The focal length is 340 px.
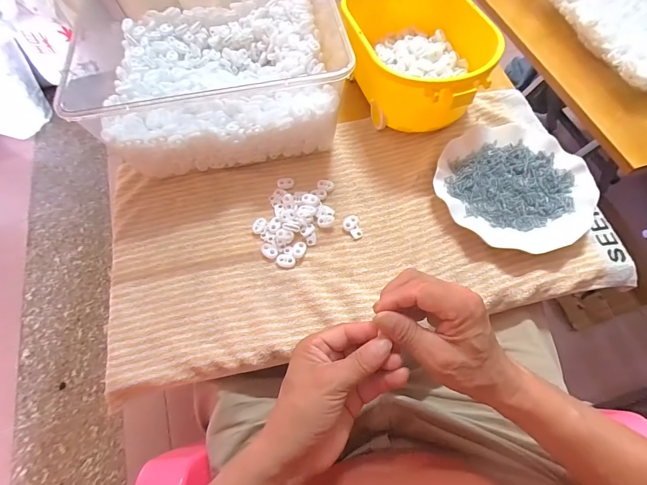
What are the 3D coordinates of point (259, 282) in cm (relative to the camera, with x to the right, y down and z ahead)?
(-7.5, 4.6, 39.3)

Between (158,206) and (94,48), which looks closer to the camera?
(158,206)

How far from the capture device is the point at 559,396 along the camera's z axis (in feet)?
0.90

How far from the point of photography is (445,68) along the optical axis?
1.552 feet

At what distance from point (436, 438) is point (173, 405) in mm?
650

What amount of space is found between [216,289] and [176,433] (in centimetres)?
58.3

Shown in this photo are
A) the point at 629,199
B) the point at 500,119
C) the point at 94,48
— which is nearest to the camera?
the point at 500,119

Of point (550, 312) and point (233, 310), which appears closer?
point (233, 310)

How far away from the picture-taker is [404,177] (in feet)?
1.47

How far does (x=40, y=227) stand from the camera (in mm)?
1091

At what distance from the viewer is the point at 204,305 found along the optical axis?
37.9 cm

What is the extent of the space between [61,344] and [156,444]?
1.207ft

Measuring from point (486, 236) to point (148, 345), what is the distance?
0.39m

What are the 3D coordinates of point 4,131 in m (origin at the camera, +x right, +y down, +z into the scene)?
(-1.169, -0.406, 1.236)

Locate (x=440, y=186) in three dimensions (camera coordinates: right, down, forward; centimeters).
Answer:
(14.6, -7.0, 41.8)

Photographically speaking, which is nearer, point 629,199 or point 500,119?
point 500,119

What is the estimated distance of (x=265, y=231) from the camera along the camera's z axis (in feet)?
1.37

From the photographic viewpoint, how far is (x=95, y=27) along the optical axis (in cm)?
118.5

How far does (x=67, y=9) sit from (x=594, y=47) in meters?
1.42

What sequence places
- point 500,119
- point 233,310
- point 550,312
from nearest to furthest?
point 233,310 < point 500,119 < point 550,312

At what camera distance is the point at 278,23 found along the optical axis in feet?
1.58

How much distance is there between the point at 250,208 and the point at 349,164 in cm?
14.7

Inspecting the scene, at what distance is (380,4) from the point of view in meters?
0.51
